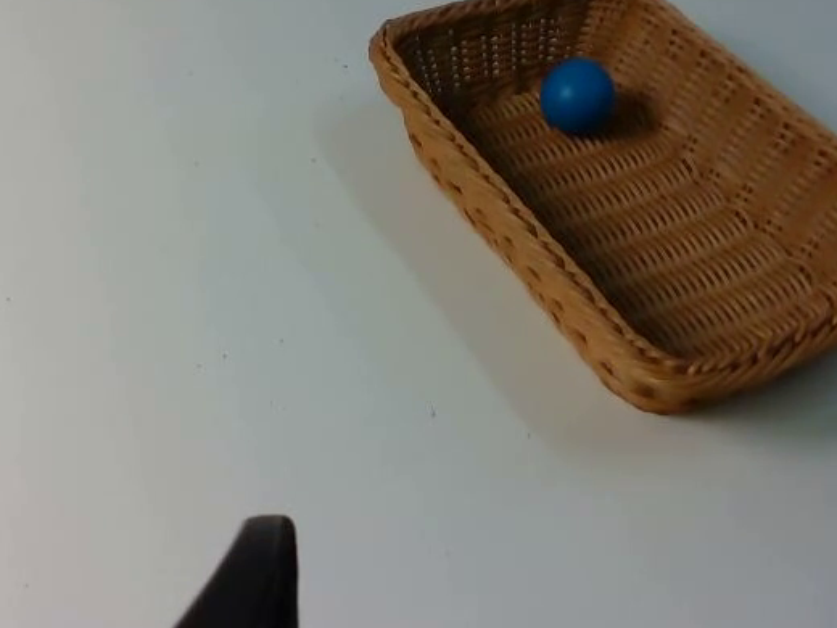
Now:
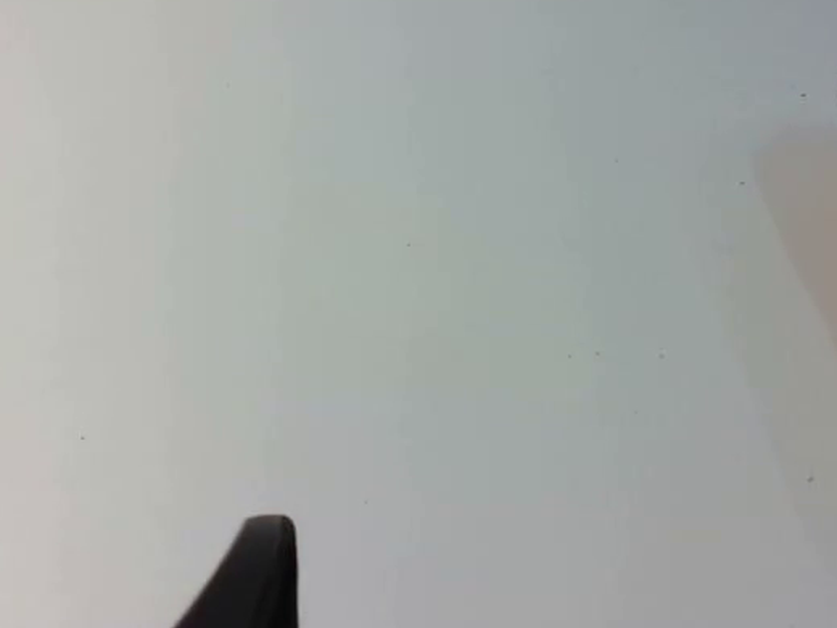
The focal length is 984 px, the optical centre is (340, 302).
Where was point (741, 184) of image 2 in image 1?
[310, 161]
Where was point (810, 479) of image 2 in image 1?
[430, 414]
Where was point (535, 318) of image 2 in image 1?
[152, 339]
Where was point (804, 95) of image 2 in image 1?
[344, 67]
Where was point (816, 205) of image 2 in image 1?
[378, 165]
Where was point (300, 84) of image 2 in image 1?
out of view
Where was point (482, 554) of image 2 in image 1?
[155, 595]
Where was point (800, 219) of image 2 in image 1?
[368, 181]
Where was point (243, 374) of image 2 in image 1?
out of view
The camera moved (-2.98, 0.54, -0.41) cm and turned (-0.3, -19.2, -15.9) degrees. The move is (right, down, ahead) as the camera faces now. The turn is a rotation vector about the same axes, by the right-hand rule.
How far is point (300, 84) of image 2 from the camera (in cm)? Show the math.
Same point in image 1: out of view, so can't triangulate
Depth by eye ≈ 66.8 cm
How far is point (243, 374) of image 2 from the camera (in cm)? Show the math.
Same point in image 1: out of view, so can't triangulate
Depth by eye ≈ 50.5 cm
